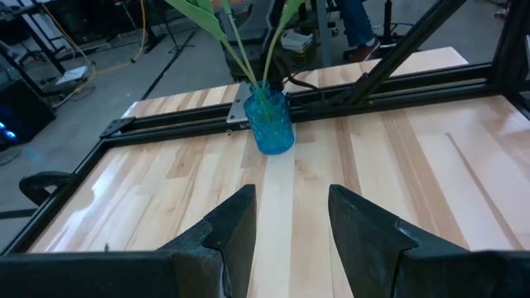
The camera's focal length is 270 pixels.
Could you tell me how long the blue vase is in the real world? Use mm. Answer: 103
What's the grasp width for the blue vase? Use mm. Answer: 62
